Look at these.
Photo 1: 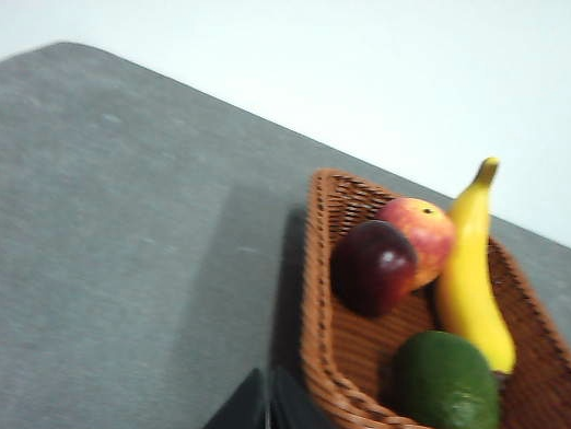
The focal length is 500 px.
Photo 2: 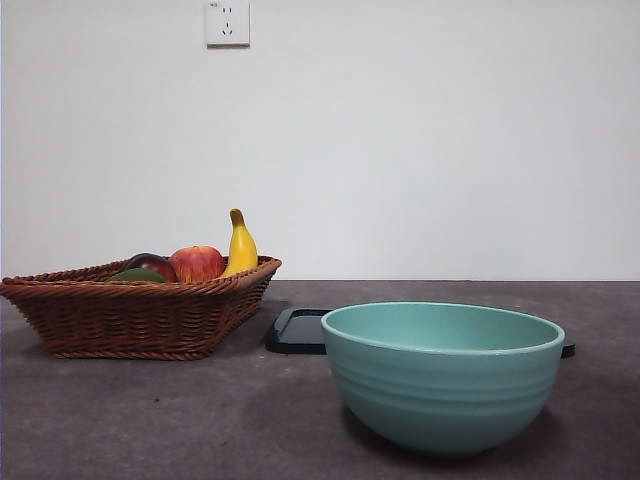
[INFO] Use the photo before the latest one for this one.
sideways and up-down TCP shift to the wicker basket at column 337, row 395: 2.9 centimetres right; 6.0 centimetres down
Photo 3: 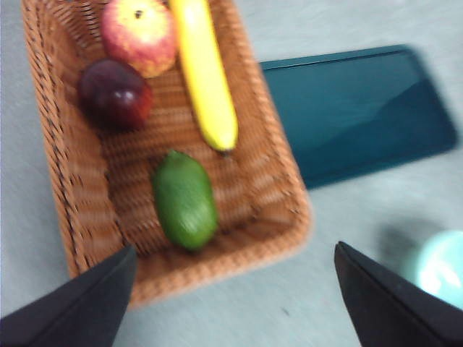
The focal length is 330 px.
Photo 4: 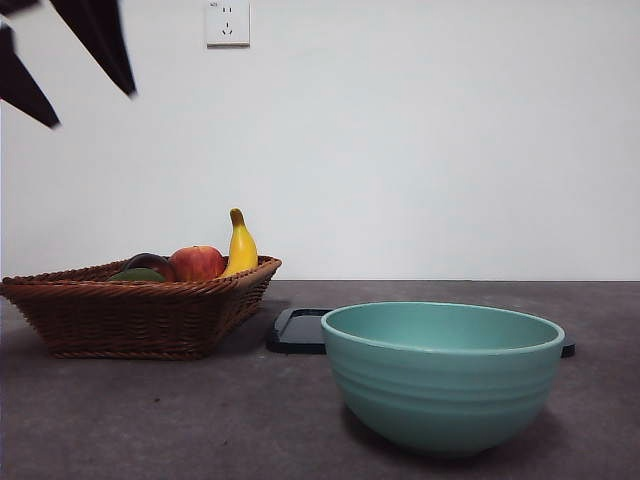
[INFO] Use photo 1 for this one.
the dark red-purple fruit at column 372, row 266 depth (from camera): 34.4 centimetres
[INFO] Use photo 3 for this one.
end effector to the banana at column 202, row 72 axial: 22.4 centimetres
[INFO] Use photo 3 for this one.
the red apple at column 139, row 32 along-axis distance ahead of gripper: 20.5 centimetres
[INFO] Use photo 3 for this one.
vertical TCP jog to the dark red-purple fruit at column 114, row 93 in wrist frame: 3.8 centimetres up
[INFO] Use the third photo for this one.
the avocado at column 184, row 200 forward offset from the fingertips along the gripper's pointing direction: 13.5 centimetres
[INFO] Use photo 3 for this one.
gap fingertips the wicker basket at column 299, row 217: 17.0 centimetres
